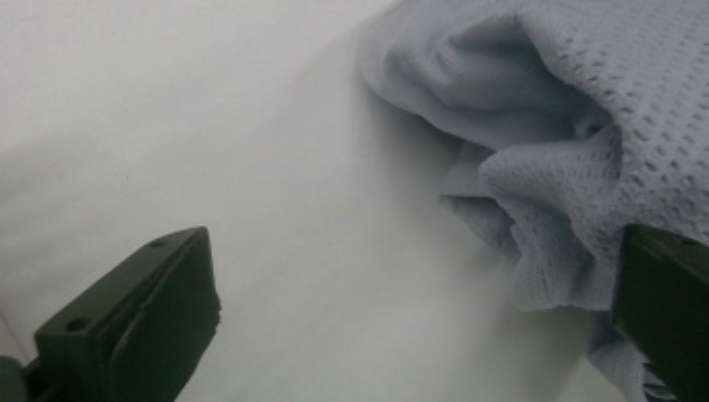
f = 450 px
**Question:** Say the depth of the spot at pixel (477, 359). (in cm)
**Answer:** 17 centimeters

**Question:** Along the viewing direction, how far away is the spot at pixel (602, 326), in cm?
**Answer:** 18 centimeters

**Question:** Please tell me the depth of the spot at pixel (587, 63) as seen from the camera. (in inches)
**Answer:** 4 inches

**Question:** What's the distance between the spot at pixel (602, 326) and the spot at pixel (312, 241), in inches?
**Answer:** 5 inches

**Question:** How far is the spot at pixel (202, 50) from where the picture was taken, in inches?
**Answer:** 9 inches

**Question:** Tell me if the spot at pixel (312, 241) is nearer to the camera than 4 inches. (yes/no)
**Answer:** no

